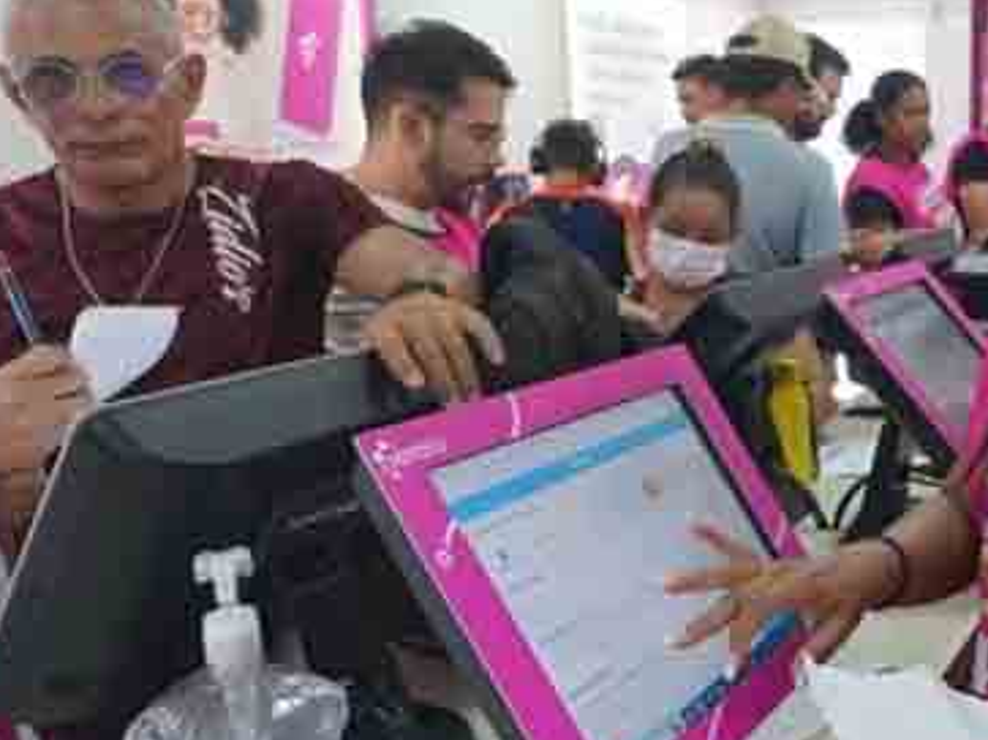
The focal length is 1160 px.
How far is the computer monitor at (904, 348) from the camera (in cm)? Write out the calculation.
Edges: (835, 282), (960, 453)
True size ≈ 28.8 cm
Size in the image = √((960 - 835)² + (453 - 282)²) = 212 px
Depth = focal length · true size / size in the image = 1160 · 28.8 / 212 = 157.6 cm
